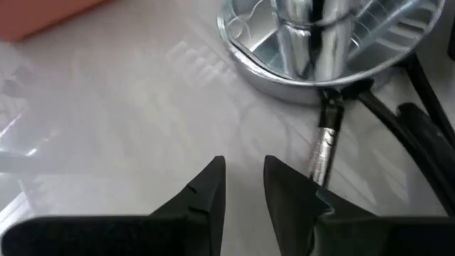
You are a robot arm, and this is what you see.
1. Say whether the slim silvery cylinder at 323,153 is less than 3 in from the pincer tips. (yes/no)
yes
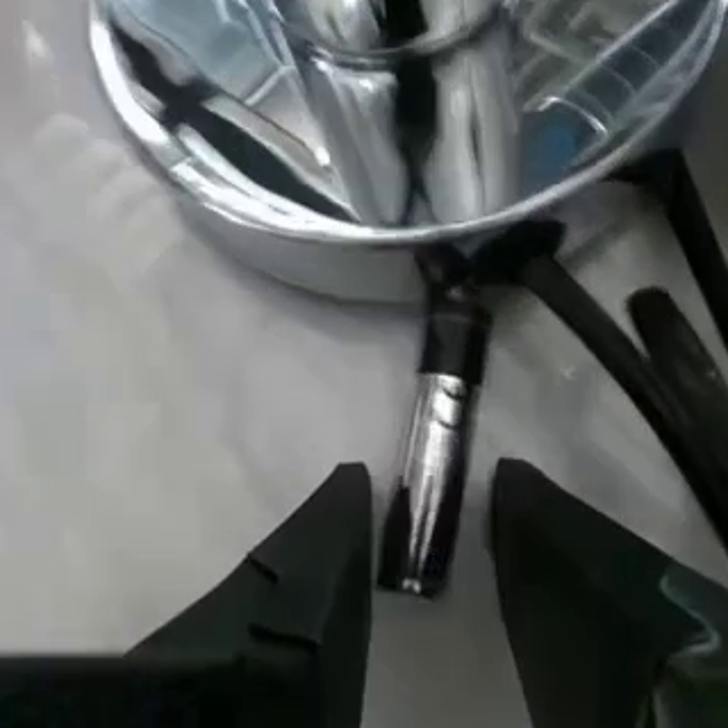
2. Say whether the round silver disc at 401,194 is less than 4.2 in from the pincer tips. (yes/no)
yes
